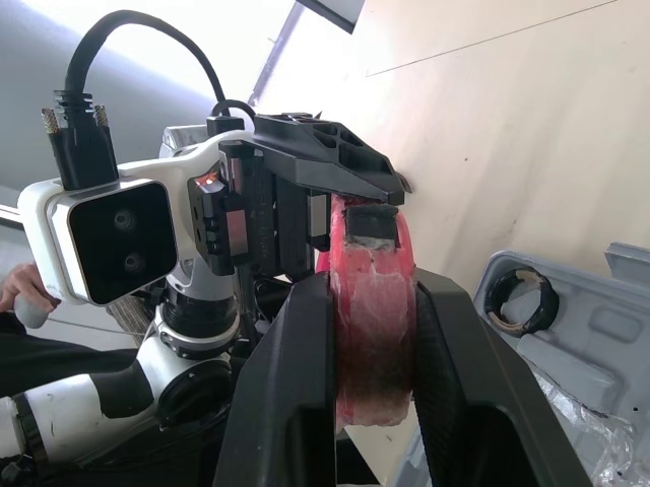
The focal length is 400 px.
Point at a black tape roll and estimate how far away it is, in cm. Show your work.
Pixel: (502, 288)
Endpoints: (502, 276), (539, 330)
Size in pixels = sqrt((539 - 502)**2 + (330 - 276)**2) = 65 px
Real size ~ 4.2 cm
Distance from the camera = focal length * real size / size in pixels = 400 * 4.2 / 65 = 25.8 cm
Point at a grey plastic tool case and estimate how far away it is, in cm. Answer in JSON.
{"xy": [594, 349], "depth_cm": 20.4}
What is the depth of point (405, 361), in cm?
7.7
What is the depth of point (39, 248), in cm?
14.3
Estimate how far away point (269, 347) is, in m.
0.067
